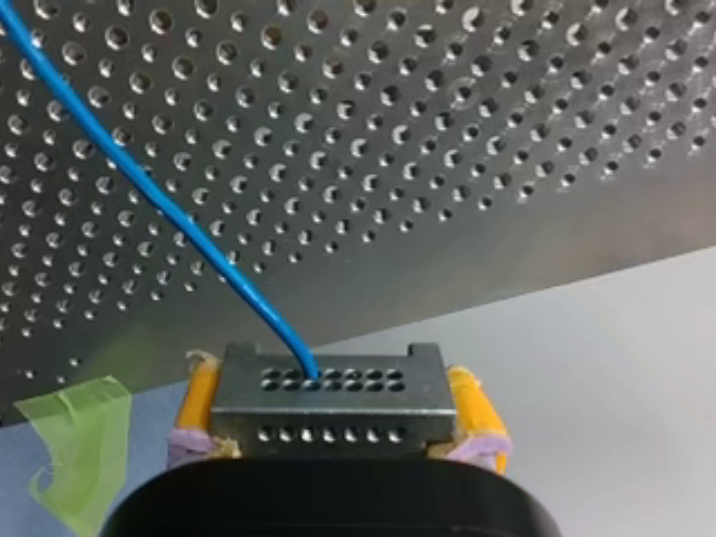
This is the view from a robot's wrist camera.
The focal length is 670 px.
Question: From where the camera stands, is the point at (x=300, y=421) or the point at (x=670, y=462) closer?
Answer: point at (x=300, y=421)

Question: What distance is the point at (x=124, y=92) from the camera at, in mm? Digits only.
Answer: 290

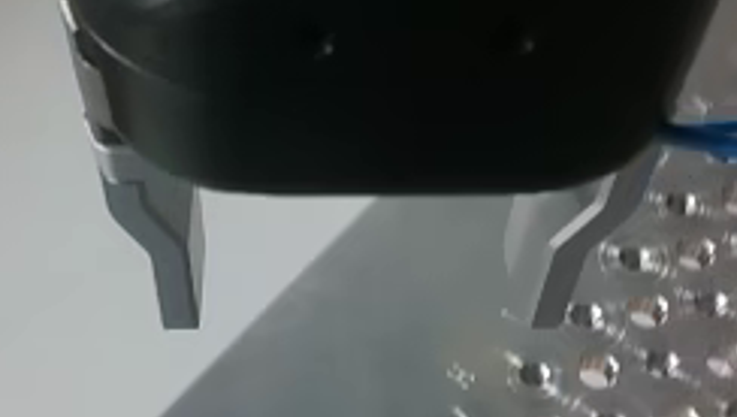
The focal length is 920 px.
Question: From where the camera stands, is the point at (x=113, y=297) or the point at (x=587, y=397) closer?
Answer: point at (x=587, y=397)

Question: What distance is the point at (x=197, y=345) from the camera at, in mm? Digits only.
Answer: 974

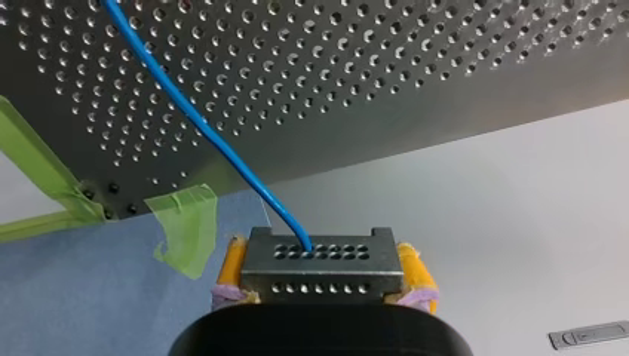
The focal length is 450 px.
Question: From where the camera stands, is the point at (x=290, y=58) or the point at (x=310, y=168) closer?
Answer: point at (x=290, y=58)

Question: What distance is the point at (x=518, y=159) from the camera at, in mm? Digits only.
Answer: 472

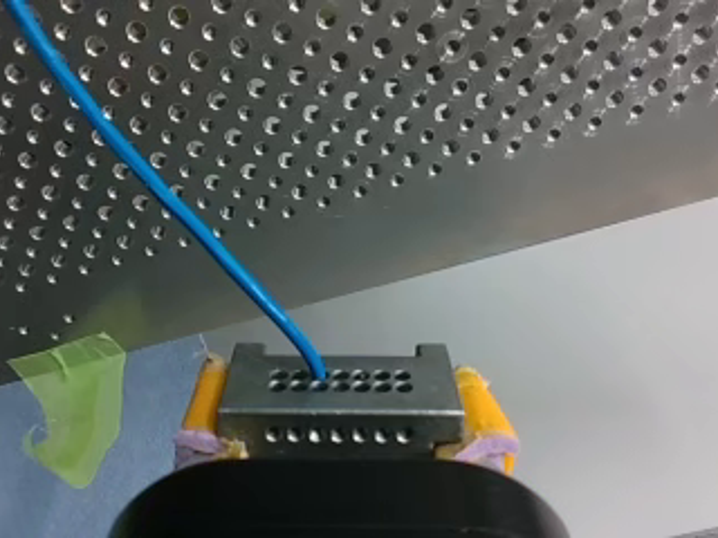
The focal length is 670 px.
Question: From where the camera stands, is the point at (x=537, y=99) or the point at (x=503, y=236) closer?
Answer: point at (x=537, y=99)

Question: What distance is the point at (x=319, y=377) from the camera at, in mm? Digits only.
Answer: 117

